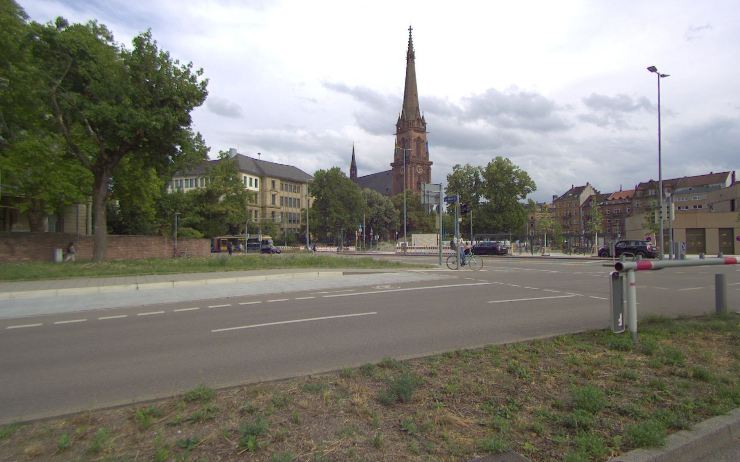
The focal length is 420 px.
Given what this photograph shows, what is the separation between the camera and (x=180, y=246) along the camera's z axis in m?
45.6

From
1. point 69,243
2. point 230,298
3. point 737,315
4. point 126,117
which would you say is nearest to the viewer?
point 737,315

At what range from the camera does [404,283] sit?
42.8 feet

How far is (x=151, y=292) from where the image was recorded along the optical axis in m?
12.0

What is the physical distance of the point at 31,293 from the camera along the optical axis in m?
11.5

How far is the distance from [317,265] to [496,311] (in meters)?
11.6

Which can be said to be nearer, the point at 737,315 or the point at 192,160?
the point at 737,315

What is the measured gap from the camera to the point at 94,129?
2060cm

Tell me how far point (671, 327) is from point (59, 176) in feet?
113

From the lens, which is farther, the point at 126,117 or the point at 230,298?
the point at 126,117

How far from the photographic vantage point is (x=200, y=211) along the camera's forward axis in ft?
189

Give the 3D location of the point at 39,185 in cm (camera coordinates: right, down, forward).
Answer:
(-2183, -288, 2754)

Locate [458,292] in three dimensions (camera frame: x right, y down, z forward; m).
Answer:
(2.24, 1.50, 10.62)

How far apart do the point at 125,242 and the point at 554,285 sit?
37972 millimetres

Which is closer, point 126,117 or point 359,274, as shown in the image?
point 359,274

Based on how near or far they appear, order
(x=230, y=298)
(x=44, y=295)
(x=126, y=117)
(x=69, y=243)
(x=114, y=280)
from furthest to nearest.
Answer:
(x=69, y=243)
(x=126, y=117)
(x=114, y=280)
(x=44, y=295)
(x=230, y=298)

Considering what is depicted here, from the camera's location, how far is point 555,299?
9630 mm

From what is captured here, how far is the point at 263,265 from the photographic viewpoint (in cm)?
1794

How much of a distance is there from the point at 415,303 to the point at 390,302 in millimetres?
508

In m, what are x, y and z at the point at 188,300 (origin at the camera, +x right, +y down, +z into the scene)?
(-4.57, 1.67, 10.55)

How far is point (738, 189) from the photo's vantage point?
46311mm

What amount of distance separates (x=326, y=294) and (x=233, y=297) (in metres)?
2.43

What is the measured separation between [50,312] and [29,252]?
2797 cm
